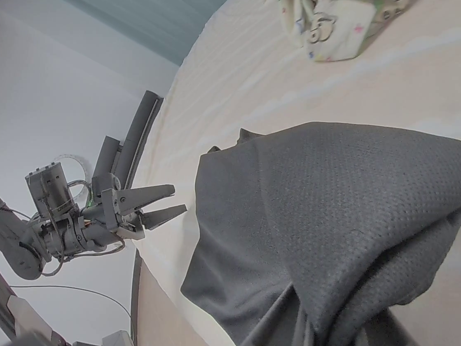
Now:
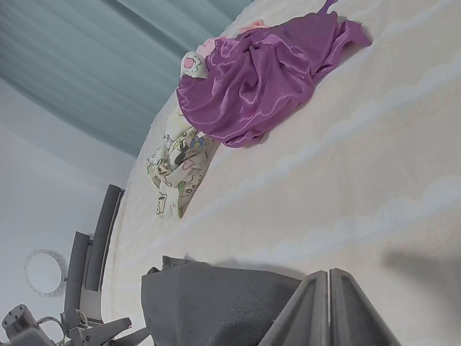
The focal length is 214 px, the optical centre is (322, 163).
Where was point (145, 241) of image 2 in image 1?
[228, 114]
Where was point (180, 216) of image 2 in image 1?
[359, 51]
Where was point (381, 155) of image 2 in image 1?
out of view
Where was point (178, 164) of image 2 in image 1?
out of view
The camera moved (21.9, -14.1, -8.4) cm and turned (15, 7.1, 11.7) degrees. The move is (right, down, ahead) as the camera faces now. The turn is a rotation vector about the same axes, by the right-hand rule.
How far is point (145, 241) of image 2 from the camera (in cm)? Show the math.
In image 1: (228, 114)
Lens distortion: too large to triangulate
Estimated depth ≈ 40.4 cm
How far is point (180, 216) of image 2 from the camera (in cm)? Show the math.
In image 1: (359, 51)
Lens distortion: too large to triangulate
Estimated depth ≈ 29.5 cm
